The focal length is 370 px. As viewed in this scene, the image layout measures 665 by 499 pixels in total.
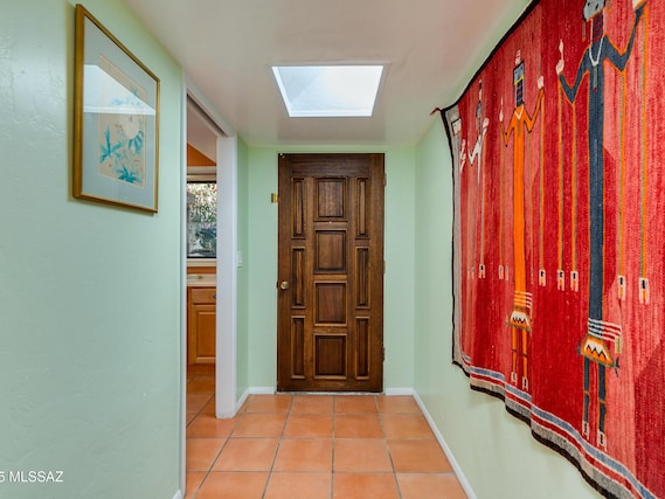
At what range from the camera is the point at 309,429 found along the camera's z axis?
2.70 m

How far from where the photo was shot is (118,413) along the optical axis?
4.52ft

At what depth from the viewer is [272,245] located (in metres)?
3.37

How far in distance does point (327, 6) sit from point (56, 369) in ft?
5.00

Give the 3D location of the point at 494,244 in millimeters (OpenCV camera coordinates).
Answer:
(681, -19, 1526)

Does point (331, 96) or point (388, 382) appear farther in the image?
point (388, 382)

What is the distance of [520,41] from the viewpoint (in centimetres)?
129

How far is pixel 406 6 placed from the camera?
4.53 feet

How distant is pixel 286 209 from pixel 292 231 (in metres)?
0.21

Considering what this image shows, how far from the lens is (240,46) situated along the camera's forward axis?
1.67m

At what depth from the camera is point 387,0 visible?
4.43 feet

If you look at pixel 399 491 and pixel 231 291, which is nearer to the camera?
pixel 399 491

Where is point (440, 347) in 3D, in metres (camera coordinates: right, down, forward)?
(0.74, 0.68, 2.52)

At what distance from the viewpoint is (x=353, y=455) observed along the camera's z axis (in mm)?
2352

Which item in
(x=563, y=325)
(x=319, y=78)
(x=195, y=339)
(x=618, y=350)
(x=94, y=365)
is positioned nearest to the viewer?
(x=618, y=350)

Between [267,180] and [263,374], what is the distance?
1.78 m

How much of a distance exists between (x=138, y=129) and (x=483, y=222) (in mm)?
1511

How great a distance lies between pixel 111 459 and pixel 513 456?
4.96 feet

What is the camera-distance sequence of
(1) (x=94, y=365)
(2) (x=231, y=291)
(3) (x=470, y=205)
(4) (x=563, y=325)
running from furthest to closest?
(2) (x=231, y=291)
(3) (x=470, y=205)
(1) (x=94, y=365)
(4) (x=563, y=325)

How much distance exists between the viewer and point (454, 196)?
2.10 m

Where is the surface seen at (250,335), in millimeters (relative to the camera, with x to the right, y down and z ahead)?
(-752, 797, 3384)

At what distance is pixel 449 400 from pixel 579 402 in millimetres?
1412
